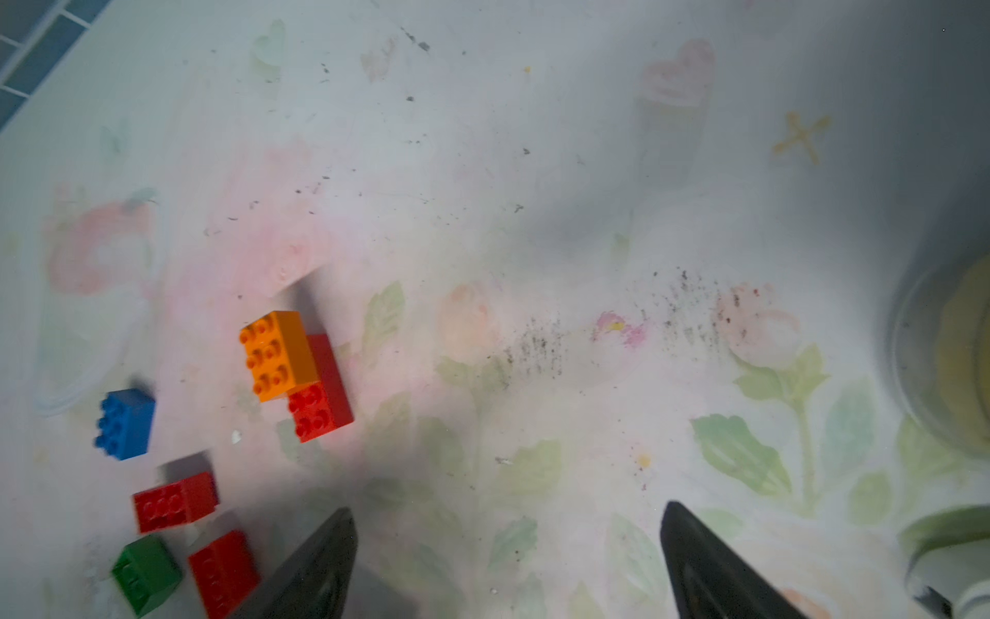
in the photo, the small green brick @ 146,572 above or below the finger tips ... Below.
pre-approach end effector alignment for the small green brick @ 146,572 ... 29.9 cm to the left, 21.8 cm down.
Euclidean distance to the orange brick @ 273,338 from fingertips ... 19.3 cm.
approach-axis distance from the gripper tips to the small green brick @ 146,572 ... 10.8 cm.
